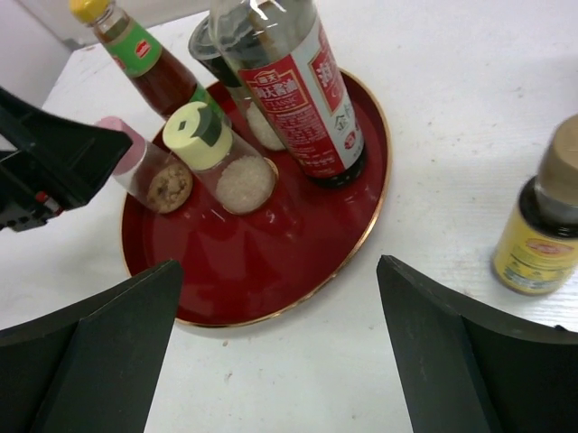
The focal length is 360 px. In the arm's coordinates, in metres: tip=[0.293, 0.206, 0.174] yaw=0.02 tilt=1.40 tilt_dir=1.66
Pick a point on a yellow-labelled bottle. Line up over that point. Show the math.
Yellow-labelled bottle: at (536, 253)
Going straight down, the gripper lands at: (364, 334)
Gap right in the image ≈ 0.110 m
Gap up in the image ≈ 0.016 m
Image right, in the arm's axes = (cos(yaw), sin(yaw)) = (cos(0.02), sin(0.02)) = (1.000, 0.020)
Image up, in the arm's axes = (-sin(yaw), cos(yaw)) = (-0.020, 1.000)
Move = gap right · image right + gap up · image up = 0.110 · (1.000, 0.020) + 0.016 · (-0.020, 1.000) = (0.110, 0.018) m
New position = tip + move = (0.293, 0.206) + (0.110, 0.018) = (0.403, 0.224) m
Distance to move = √(0.110² + 0.018²) = 0.111 m
Lined up before moving (within 0.02 m)? 0.111 ≥ 0.02, so no
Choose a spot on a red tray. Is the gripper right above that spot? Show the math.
Red tray: at (254, 265)
Going straight down, the gripper lands at: (364, 334)
Gap right in the image ≈ -0.095 m
Gap up in the image ≈ 0.069 m
Image right, in the arm's axes = (cos(yaw), sin(yaw)) = (cos(0.02), sin(0.02)) = (1.000, 0.020)
Image up, in the arm's axes = (-sin(yaw), cos(yaw)) = (-0.020, 1.000)
Move = gap right · image right + gap up · image up = -0.095 · (1.000, 0.020) + 0.069 · (-0.020, 1.000) = (-0.096, 0.067) m
New position = tip + move = (0.293, 0.206) + (-0.096, 0.067) = (0.197, 0.273) m
Distance to move = √((-0.096)² + 0.067²) = 0.117 m
Lined up (within 0.02 m)? 0.117 ≥ 0.02, so no
